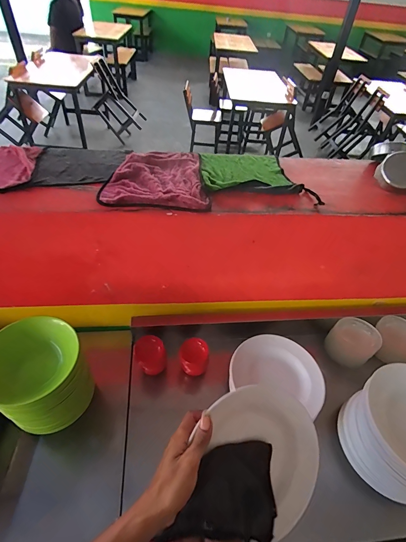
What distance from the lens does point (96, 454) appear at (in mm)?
718

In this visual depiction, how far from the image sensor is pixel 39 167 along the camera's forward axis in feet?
2.250

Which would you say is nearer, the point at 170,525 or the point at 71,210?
the point at 170,525

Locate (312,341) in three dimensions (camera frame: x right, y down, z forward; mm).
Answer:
(342, 219, 921)

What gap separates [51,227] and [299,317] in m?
0.715

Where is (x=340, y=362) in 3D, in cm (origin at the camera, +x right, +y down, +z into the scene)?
(39.2, 26.2, 84.6)

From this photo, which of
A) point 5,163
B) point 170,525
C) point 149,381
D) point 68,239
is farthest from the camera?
point 149,381

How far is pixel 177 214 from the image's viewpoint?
61.0 centimetres

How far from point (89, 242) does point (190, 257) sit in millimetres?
235

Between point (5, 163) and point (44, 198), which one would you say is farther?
point (5, 163)

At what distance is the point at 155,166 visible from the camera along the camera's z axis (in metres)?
0.734

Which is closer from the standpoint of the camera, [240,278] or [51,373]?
[51,373]

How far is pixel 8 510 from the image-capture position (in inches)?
24.33

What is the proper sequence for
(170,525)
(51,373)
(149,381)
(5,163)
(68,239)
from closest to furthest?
(170,525)
(51,373)
(68,239)
(5,163)
(149,381)

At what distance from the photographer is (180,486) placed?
0.350 meters

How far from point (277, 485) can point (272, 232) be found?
1.559 ft

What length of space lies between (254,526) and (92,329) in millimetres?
633

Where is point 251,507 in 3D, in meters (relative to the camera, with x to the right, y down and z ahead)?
(0.067, 0.323, 0.404)

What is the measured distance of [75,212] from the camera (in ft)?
1.897

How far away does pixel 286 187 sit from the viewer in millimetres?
701

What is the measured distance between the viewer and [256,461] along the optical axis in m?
0.431

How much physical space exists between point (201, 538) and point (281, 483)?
15.8 cm

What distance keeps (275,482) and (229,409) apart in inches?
5.58
